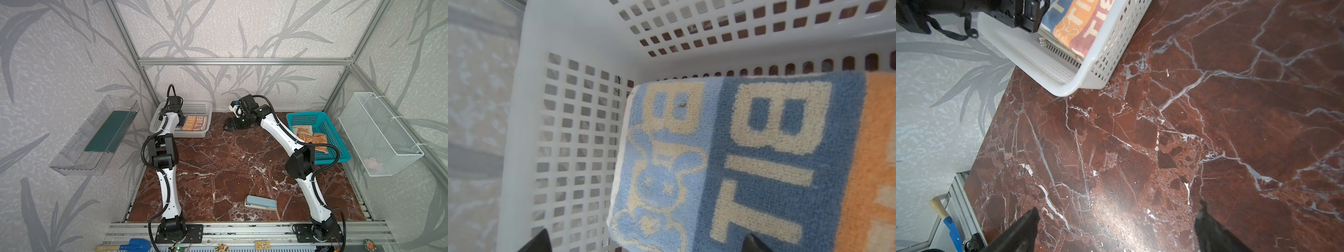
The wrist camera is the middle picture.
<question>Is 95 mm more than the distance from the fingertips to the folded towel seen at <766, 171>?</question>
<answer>Yep</answer>
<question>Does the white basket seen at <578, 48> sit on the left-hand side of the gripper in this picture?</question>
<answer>Yep</answer>
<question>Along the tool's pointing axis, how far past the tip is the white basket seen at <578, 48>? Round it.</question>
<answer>I'd say 10 cm.</answer>
